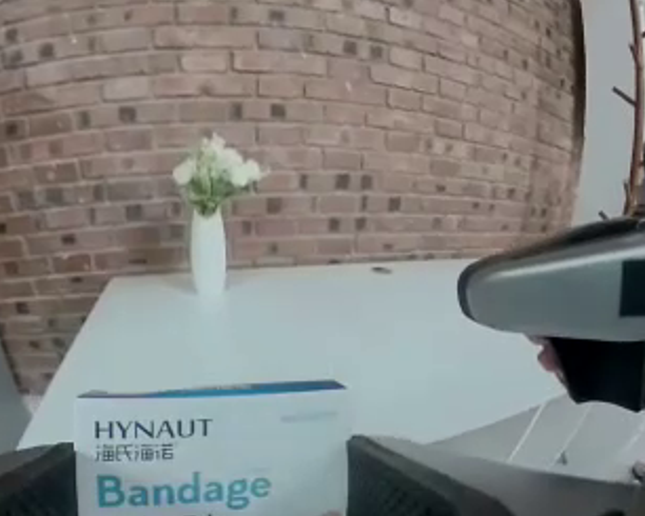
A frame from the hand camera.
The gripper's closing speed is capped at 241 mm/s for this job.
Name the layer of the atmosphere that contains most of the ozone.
The stratosphere
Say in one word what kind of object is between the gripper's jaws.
Box
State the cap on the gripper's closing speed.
The gripper's closing speed is capped at 241 mm/s.
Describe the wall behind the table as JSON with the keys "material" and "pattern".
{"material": "brick", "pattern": "rows of reddish-brown bricks with scattered dark ones"}
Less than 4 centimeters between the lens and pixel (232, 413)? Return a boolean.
false
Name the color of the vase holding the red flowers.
White, but the flowers are white too.
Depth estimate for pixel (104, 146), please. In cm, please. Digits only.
62.2
